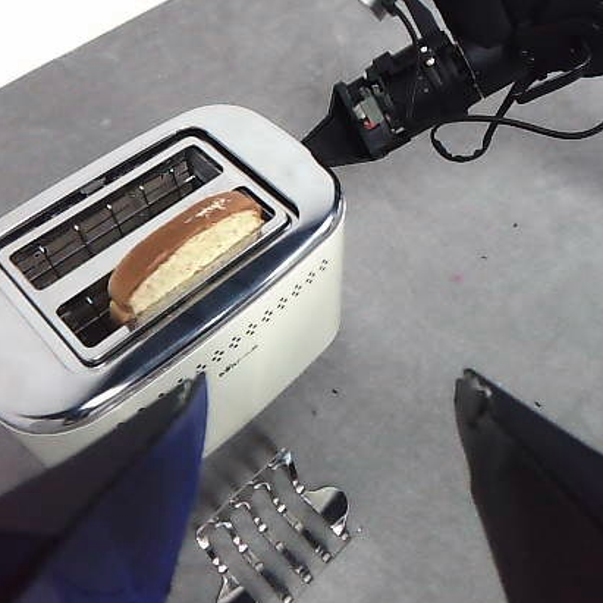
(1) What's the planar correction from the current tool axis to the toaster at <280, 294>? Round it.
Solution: It's 1 in left and 4 in down in the gripper's frame.
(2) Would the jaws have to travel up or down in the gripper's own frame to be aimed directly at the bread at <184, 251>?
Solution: For pointing at the bread at <184, 251>, the required vertical shift in the tool frame is down.
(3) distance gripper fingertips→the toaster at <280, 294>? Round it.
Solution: 11 in, roughly.
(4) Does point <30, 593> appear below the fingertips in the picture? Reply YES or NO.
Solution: YES.
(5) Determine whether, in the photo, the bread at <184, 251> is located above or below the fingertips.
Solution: In the photo, the bread at <184, 251> is above the fingertips.
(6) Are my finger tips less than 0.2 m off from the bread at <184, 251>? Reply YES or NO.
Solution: NO.
